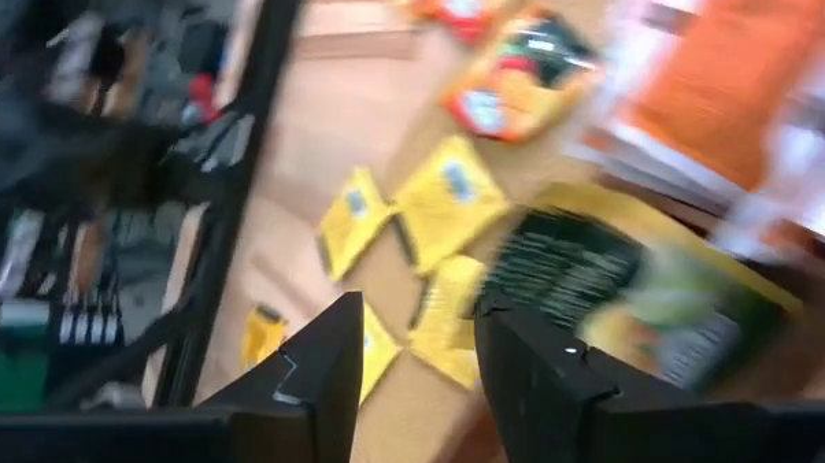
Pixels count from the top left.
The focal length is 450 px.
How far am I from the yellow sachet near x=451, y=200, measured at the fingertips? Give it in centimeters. I estimate 16.2 cm.
